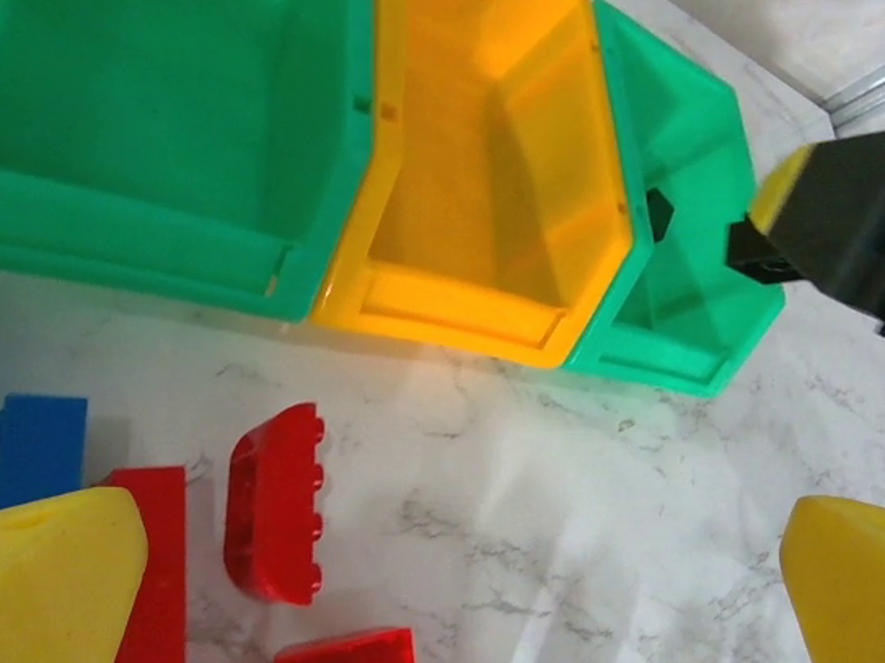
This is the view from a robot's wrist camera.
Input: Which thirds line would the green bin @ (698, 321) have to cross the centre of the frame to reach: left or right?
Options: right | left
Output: left
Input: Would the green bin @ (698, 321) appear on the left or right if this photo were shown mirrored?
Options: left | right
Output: left
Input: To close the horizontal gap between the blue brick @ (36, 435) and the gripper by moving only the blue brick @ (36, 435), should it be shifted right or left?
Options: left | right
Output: right
